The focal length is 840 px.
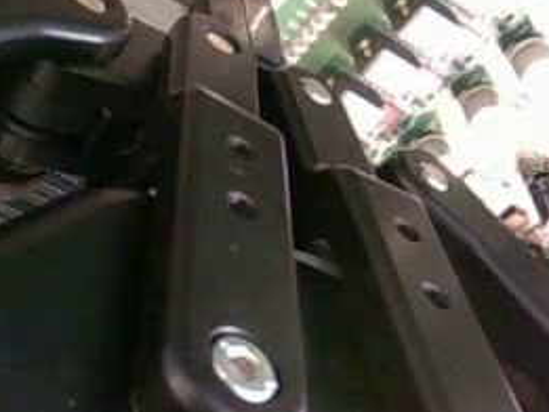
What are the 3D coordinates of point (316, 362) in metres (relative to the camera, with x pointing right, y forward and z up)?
(0.004, 0.078, -0.014)

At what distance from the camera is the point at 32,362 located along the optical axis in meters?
0.06

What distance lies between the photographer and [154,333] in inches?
2.51

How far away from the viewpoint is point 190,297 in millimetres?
66

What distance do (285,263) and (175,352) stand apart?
0.02 meters

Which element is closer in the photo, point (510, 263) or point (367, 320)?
point (367, 320)

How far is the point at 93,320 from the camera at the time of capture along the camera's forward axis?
0.218 feet

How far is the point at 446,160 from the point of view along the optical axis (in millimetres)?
180

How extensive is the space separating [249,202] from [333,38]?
0.09m

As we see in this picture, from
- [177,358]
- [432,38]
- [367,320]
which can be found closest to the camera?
[177,358]

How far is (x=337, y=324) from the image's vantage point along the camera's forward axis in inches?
3.34

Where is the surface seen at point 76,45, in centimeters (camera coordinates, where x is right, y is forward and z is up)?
(-2.3, 9.9, 1.9)

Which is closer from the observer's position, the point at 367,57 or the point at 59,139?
the point at 59,139

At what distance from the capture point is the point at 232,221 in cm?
7.9

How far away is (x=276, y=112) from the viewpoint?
0.12 metres

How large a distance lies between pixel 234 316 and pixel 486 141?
12.8cm

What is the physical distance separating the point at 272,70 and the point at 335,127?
0.01 meters

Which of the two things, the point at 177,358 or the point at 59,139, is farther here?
the point at 59,139

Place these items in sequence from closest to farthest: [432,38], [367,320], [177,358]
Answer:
[177,358] → [367,320] → [432,38]

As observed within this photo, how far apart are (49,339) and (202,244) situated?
0.66 inches

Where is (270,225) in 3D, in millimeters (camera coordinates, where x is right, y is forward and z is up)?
(-1, 83, -2)

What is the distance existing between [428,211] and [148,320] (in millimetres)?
55

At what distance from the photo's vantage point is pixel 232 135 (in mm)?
93
